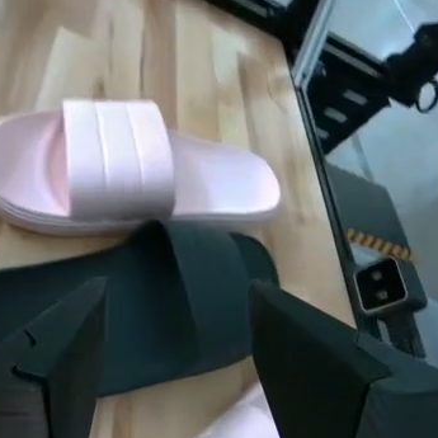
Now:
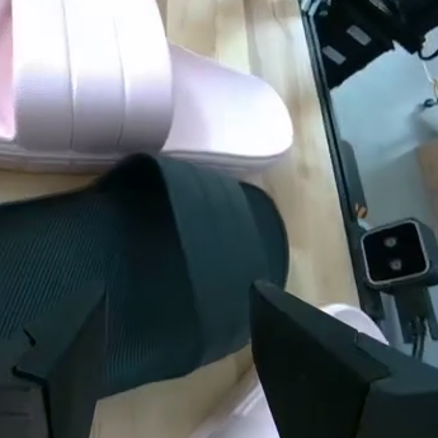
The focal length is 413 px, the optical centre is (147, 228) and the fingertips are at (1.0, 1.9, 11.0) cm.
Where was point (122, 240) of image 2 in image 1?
[145, 281]
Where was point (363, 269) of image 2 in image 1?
[358, 301]
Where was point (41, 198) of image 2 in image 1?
[87, 254]
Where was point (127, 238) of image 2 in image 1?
[148, 279]
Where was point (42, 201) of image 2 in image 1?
[88, 256]
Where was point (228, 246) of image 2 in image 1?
[220, 281]
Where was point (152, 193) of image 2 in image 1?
[163, 246]
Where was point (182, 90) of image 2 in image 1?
[188, 168]
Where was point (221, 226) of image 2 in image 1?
[215, 267]
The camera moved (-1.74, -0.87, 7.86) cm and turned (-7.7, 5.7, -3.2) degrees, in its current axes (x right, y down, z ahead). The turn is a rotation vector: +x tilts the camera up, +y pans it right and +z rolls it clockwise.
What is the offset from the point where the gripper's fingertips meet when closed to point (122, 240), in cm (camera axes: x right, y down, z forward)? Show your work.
In image 1: (145, 281)
Lens distortion: small
Corrected for the turn = (145, 281) rotated by (7.7, -5.7, 3.2) degrees = (102, 224)
Shift in x = 102 - 122 = -20 px
Pixels from centre = 102 - 147 = -45 px
Depth = (focal length * move right - pixels from centre * move ahead) / shift = (413 * (-1.74) - (-45) * 7.86) / (-20) = (-718.62 - (-353.7)) / (-20) = -364.92 / (-20) = 18.2 cm
Right of the camera = (x - centre x) * depth / focal length = (122 - 147) * 18.2 / 413 = -1.1 cm
Down from the camera = (y - centre y) * depth / focal length = (240 - 228) * 18.2 / 413 = 0.5 cm
From the fingertips = (right, down, depth) - fingertips = (-1.1, 0.5, 18.2) - (1.0, 1.9, 11.0) = (-2.1, -1.4, 7.2) cm
If I closed now, would that point be between the fingertips? no
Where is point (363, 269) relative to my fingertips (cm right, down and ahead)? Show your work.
In image 1: (358, 301)
Lens distortion: small
Corrected for the turn = (358, 301) rotated by (7.7, -5.7, 3.2) degrees = (303, 253)
Shift in x = 303 - 363 = -60 px
Pixels from centre = 303 - 147 = 156 px
Depth = (focal length * move right - pixels from centre * move ahead) / shift = (413 * (-1.74) - 156 * 7.86) / (-60) = (-718.62 - 1226.16) / (-60) = -1944.78 / (-60) = 32.4 cm
Right of the camera ≈ 17.1 cm
Down from the camera ≈ 3.3 cm
From the fingertips = (right, down, depth) - fingertips = (17.1, 3.3, 32.4) - (1.0, 1.9, 11.0) = (16.1, 1.4, 21.4) cm
If I closed now, would that point be between the fingertips? no
